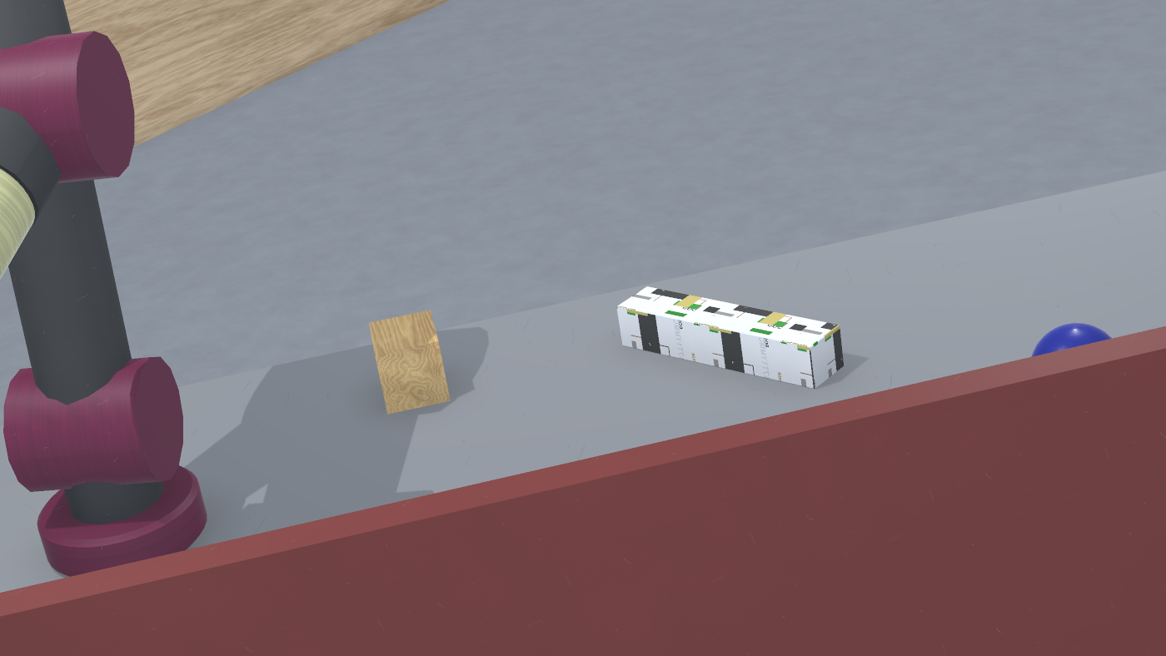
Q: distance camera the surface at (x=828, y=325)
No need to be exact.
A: 1.5 m
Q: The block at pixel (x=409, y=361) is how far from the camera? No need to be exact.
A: 1.6 m
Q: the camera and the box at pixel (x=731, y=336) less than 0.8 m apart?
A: no
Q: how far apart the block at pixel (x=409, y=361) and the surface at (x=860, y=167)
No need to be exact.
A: 2.4 m
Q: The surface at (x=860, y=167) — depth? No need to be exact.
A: 3.8 m
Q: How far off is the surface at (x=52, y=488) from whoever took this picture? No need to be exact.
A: 1.4 m
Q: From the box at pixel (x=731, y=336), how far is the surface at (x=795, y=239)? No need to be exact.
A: 2.0 m
